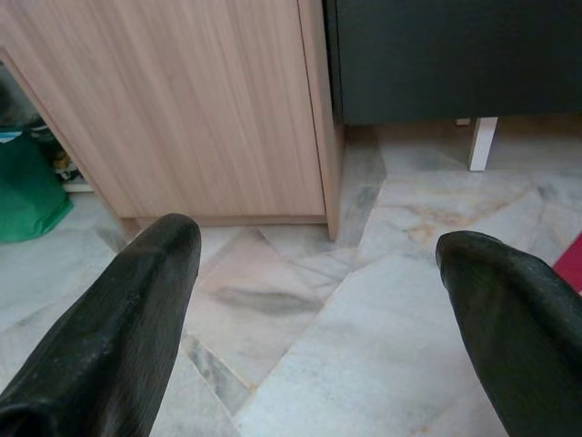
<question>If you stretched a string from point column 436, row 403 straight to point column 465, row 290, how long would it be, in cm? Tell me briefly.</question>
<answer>From point column 436, row 403 to point column 465, row 290 it is 63.0 centimetres.</answer>
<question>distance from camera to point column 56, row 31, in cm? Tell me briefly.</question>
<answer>Relative to the camera, point column 56, row 31 sits at a depth of 61.8 centimetres.</answer>
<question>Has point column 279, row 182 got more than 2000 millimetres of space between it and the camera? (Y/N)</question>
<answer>N.</answer>
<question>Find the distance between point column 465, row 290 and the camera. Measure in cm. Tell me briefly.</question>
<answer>Point column 465, row 290 lies at roughly 8.8 centimetres from the camera.</answer>
